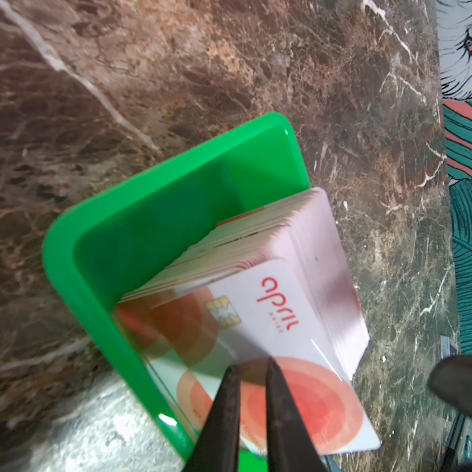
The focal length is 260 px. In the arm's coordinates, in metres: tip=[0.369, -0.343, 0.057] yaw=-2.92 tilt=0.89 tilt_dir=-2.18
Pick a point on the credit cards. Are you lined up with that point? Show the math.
Credit cards: pixel (248, 323)
Spot straight below the gripper: (250, 378)
Gap right in the image ≈ -0.011 m
Gap up in the image ≈ 0.022 m
Image right, in the arm's axes = (cos(yaw), sin(yaw)) = (cos(-2.92), sin(-2.92)) = (-0.976, -0.220)
Image up, in the arm's axes = (-sin(yaw), cos(yaw)) = (0.220, -0.976)
Move = gap right × image right + gap up × image up = -0.011 × (-0.976, -0.220) + 0.022 × (0.220, -0.976) = (0.016, -0.019) m
Target = tip + move = (0.369, -0.343) + (0.016, -0.019) = (0.385, -0.362) m
Length of the move = √(0.016² + (-0.019)²) = 0.025 m
Lined up (within 0.02 m)? 0.025 ≥ 0.02, so no
